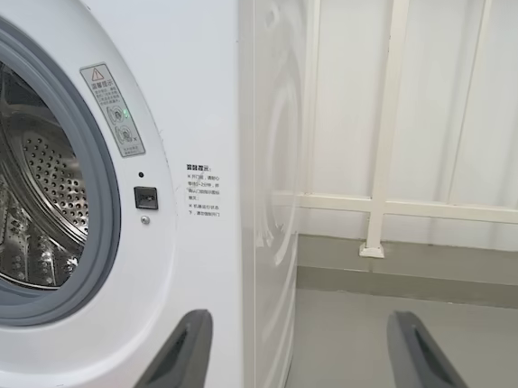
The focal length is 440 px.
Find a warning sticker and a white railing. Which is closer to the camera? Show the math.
Warning sticker: at (95, 74), depth ≈ 38.9 cm
White railing: at (492, 214), depth ≈ 118.8 cm
Depths: 38.9 < 118.8
Closer to the camera: warning sticker
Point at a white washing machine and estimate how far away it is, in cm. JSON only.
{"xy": [11, 90], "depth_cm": 71.5}
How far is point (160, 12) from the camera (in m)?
0.35
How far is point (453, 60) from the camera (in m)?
1.13
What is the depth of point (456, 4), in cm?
108.6
